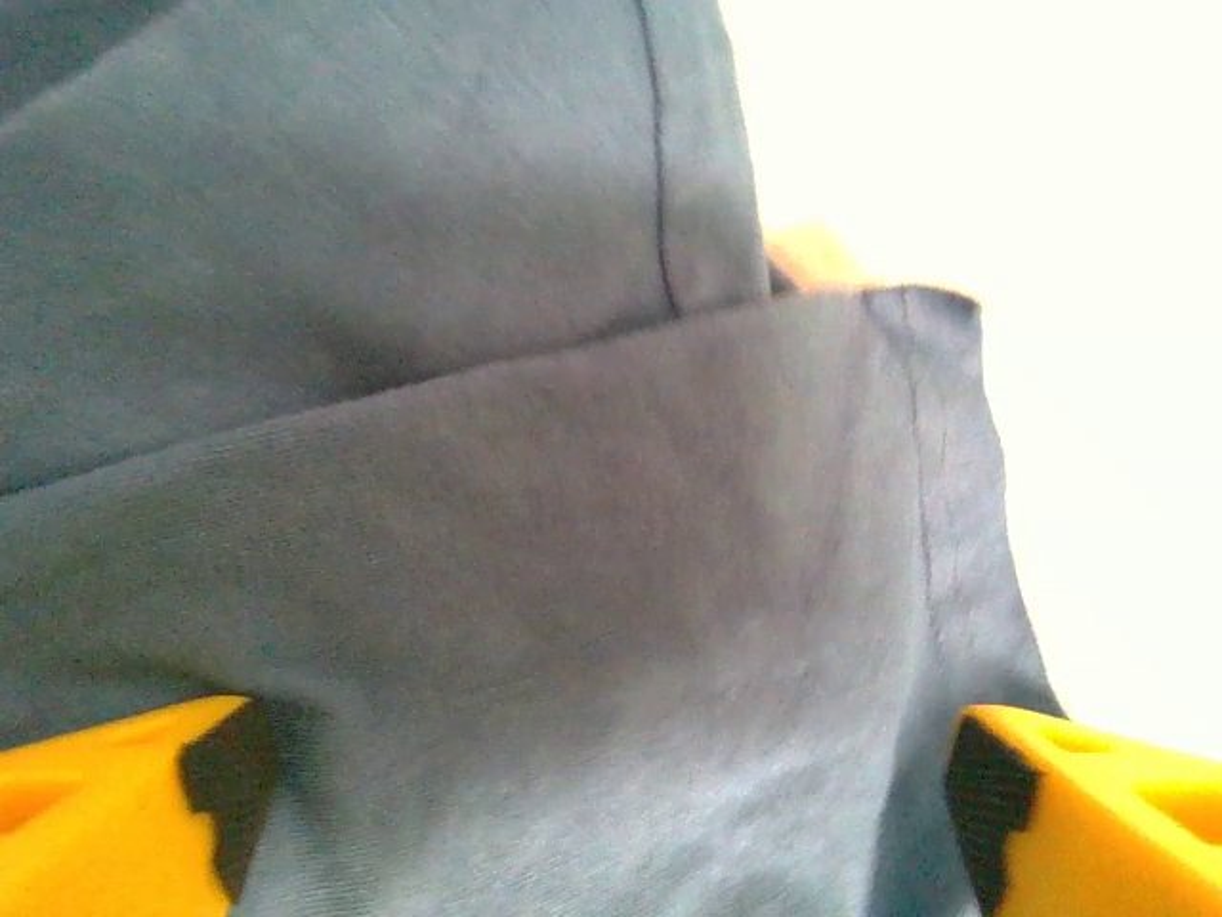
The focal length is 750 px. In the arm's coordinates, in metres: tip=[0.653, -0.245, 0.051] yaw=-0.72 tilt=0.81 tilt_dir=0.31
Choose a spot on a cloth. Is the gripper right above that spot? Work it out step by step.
Cloth: at (426, 434)
Going straight down, the gripper lands at: (546, 723)
Gap right in the picture ≈ -0.021 m
Gap up in the picture ≈ 0.040 m
Picture right, in the arm's axes = (cos(yaw), sin(yaw)) = (cos(-0.72), sin(-0.72)) = (0.752, -0.659)
Picture up, in the arm's axes = (-sin(yaw), cos(yaw)) = (0.659, 0.752)
Move = gap right * picture right + gap up * picture up = -0.021 * (0.752, -0.659) + 0.040 * (0.659, 0.752) = (0.011, 0.044) m
Target = tip + move = (0.653, -0.245) + (0.011, 0.044) = (0.664, -0.201) m
Distance to move = sqrt(0.011^2 + 0.044^2) = 0.045 m
Lined up (within 0.02 m)? 0.045 >= 0.02, so no
